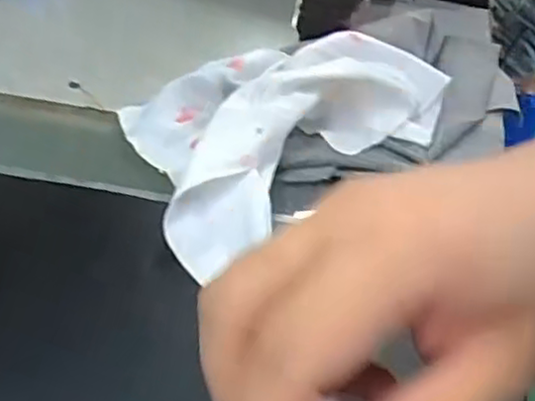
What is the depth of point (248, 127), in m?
0.341
